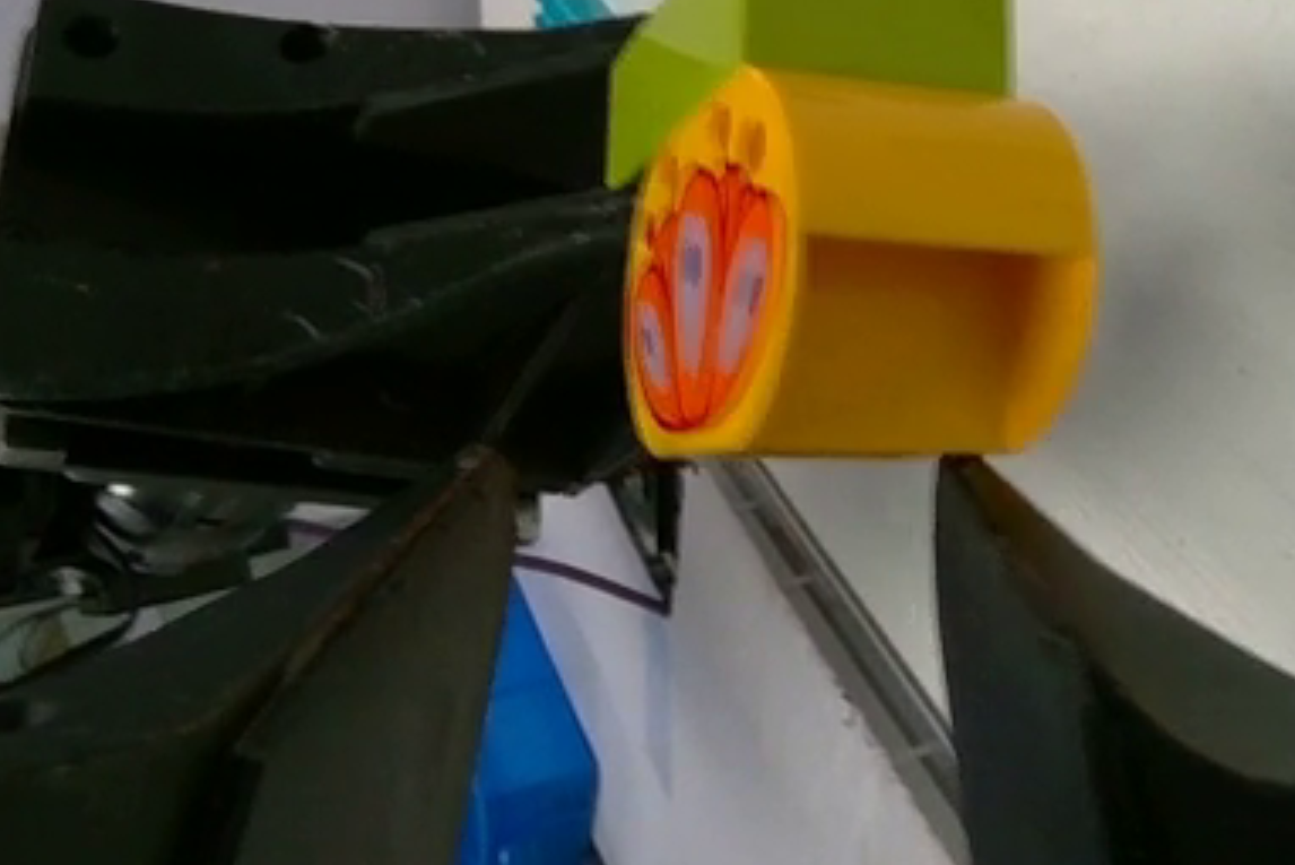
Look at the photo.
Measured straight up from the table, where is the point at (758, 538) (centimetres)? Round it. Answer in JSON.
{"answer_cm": 0}
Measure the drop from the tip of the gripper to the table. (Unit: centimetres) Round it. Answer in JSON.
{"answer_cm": 15}
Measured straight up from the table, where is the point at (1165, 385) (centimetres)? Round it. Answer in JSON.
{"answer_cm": 0}
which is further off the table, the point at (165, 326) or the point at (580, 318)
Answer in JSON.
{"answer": "point at (165, 326)"}
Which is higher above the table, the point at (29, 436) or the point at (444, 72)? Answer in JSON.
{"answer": "point at (29, 436)"}
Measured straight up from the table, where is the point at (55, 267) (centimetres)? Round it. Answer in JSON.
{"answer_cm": 22}
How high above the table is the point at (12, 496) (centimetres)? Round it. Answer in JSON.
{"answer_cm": 24}
